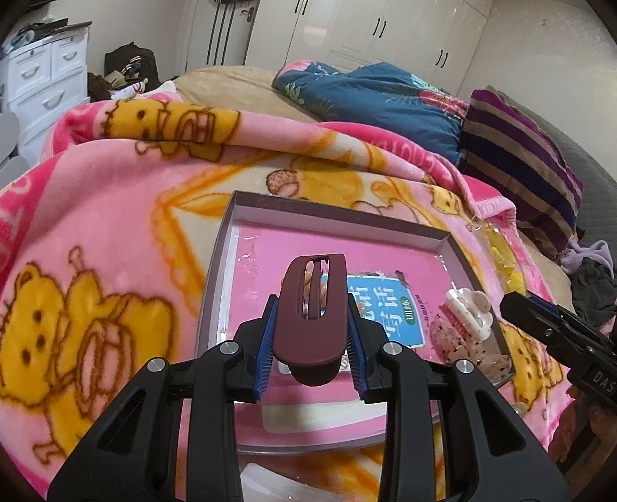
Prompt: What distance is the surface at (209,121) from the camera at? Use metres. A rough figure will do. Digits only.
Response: 0.29

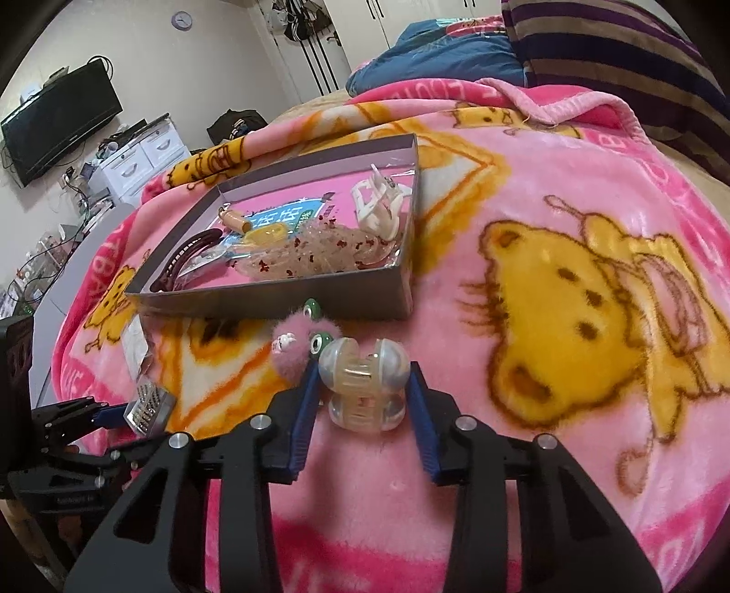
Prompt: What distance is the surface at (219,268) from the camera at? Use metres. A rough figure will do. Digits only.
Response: 0.25

